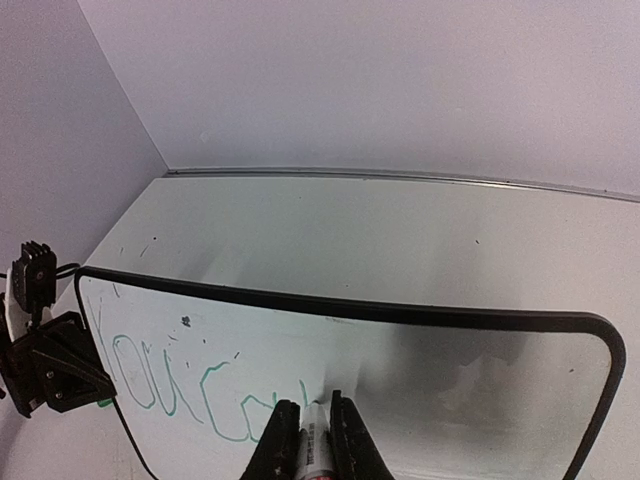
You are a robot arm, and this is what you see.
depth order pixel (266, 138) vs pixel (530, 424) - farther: Pixel (266, 138).
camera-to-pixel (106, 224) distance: 61.8 centimeters.
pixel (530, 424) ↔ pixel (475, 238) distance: 29.5 centimeters.
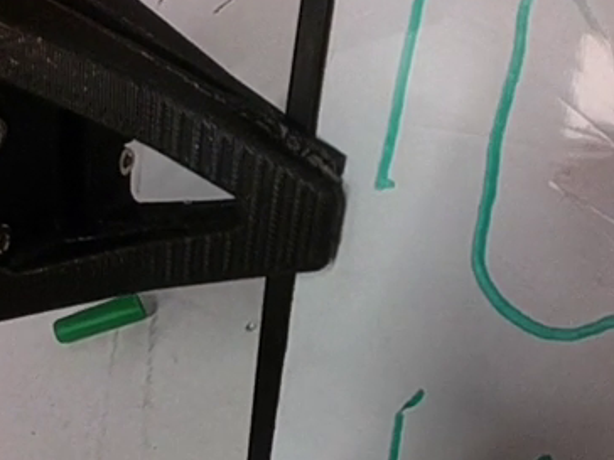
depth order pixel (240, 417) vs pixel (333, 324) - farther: Pixel (240, 417).
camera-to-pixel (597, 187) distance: 6.9 centimeters.
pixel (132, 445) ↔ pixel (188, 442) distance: 2.3 centimeters.
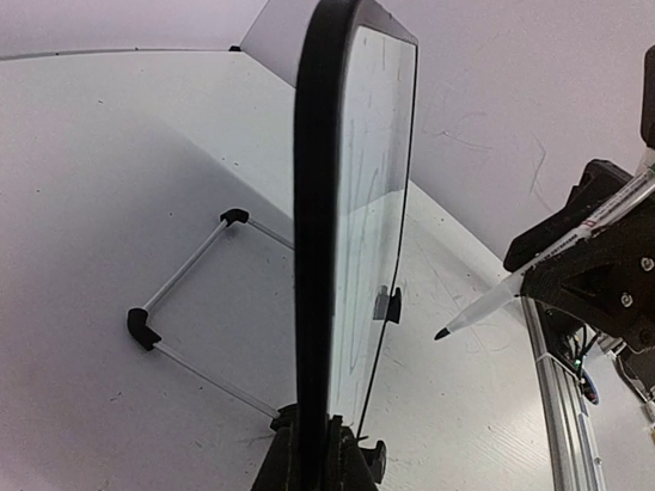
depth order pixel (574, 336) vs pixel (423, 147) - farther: Pixel (423, 147).
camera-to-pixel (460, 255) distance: 62.6 centimeters.
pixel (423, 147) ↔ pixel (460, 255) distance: 23.9 centimeters.
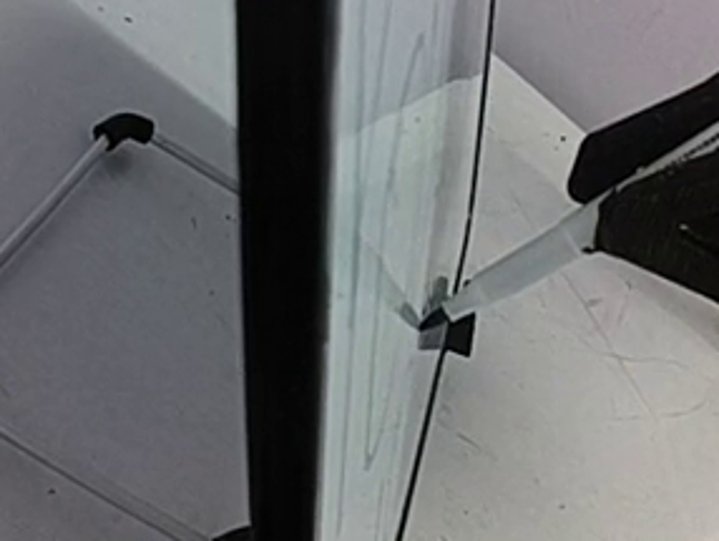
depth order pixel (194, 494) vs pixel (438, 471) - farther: Pixel (438, 471).
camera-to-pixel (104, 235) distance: 29.0 centimeters.
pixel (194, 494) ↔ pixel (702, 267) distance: 15.4 centimeters.
